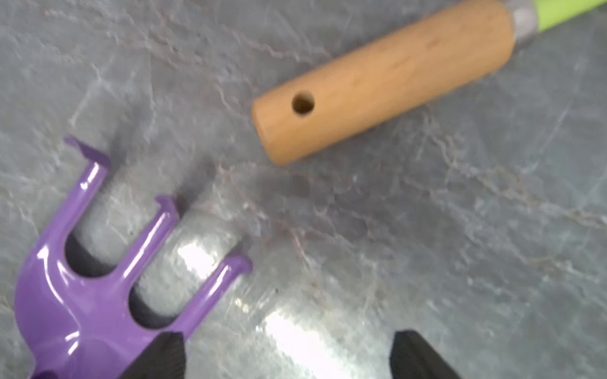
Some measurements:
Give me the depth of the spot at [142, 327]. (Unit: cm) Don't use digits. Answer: thirteen centimetres
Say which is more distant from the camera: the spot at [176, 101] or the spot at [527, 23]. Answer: the spot at [176, 101]
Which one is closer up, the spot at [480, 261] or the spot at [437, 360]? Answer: the spot at [437, 360]
